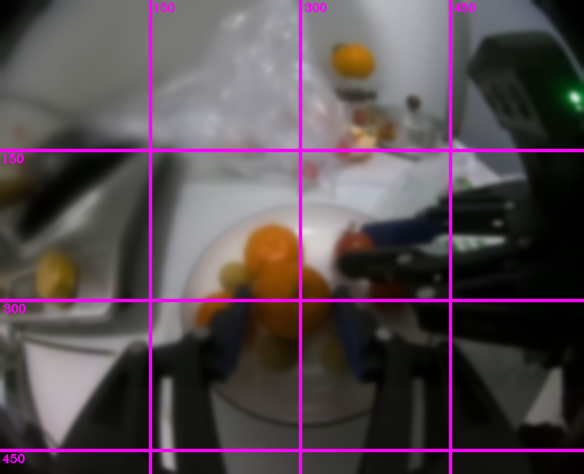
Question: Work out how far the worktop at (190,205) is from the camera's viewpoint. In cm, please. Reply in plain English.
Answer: It's 27.9 cm away.

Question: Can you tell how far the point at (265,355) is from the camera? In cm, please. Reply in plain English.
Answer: 12.3 cm.

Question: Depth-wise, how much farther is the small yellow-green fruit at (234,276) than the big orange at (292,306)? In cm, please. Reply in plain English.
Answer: My estimate is 5.9 cm.

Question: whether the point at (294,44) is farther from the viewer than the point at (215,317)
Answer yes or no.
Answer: yes

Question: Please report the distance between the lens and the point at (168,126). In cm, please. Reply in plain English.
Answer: The camera is 24.3 cm from the point at (168,126).

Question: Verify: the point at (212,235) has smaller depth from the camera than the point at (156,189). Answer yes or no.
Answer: yes

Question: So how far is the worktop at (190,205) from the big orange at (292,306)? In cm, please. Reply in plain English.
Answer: The distance is about 23.9 cm.

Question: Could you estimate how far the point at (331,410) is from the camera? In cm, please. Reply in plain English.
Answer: Its depth is about 9.1 cm.

